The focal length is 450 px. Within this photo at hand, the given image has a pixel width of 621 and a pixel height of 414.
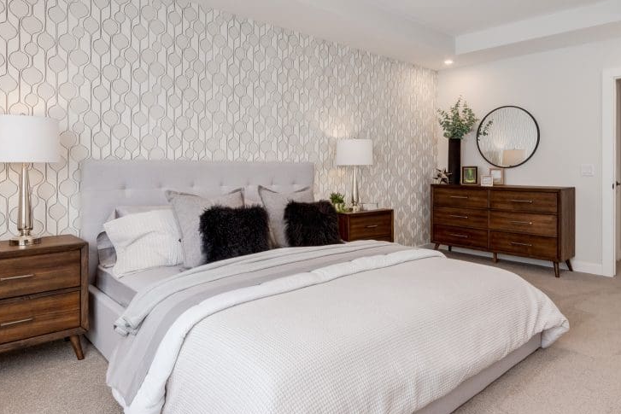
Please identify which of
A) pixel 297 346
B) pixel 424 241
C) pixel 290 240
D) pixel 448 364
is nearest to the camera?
pixel 297 346

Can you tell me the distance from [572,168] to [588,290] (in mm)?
1409

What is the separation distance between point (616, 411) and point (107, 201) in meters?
3.11

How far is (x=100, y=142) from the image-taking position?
10.1 feet

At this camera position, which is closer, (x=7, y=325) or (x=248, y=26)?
(x=7, y=325)

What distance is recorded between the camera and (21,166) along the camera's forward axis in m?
2.72

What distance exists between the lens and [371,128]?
16.2 feet

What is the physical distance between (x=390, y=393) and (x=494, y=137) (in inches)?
174

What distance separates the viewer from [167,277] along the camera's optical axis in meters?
2.38

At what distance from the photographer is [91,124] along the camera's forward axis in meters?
3.05

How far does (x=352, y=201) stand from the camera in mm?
4591

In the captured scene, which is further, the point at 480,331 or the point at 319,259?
the point at 319,259

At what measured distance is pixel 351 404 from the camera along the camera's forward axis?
149 cm

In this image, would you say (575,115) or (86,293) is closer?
(86,293)

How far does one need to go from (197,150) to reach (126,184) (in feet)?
2.07

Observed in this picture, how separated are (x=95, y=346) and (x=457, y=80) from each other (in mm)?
4896

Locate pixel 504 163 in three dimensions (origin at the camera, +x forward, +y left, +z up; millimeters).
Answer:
(5219, -2315, 523)

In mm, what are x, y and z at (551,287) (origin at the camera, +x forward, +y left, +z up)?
(4115, -2239, -740)

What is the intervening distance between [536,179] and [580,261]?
38.9 inches

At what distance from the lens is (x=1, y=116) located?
7.93ft

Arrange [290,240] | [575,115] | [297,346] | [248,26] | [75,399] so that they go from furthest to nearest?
[575,115] > [248,26] > [290,240] > [75,399] > [297,346]

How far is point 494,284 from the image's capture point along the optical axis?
2.35 meters

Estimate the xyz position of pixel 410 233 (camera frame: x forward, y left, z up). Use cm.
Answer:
(546, -123, -32)
